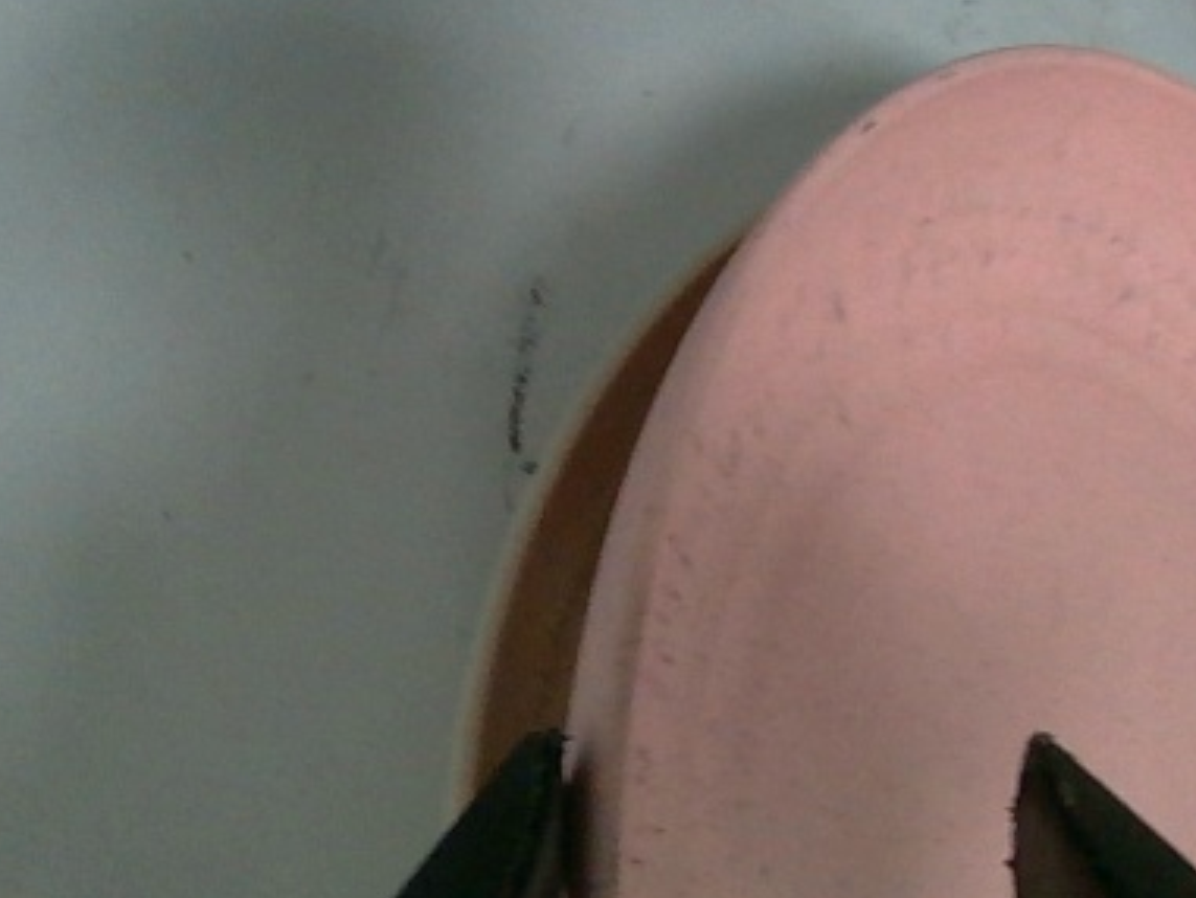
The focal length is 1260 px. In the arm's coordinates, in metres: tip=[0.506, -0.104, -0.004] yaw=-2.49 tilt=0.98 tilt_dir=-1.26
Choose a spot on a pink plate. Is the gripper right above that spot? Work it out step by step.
Pink plate: pixel (1053, 428)
Where the gripper would land: (463, 824)
Error right in the image ~ 0.079 m
Error up in the image ~ 0.061 m
Image right, in the arm's axes = (cos(yaw), sin(yaw)) = (cos(-2.49), sin(-2.49)) = (-0.795, -0.606)
Image up, in the arm's axes = (-sin(yaw), cos(yaw)) = (0.606, -0.795)
Move = error right * image right + error up * image up = 0.079 * (-0.795, -0.606) + 0.061 * (0.606, -0.795) = (-0.026, -0.096) m
New position = tip + move = (0.506, -0.104) + (-0.026, -0.096) = (0.480, -0.200) m
Length of the move = sqrt((-0.026)**2 + (-0.096)**2) = 0.099 m
Lined up (within 0.02 m)? 0.099 >= 0.02, so no
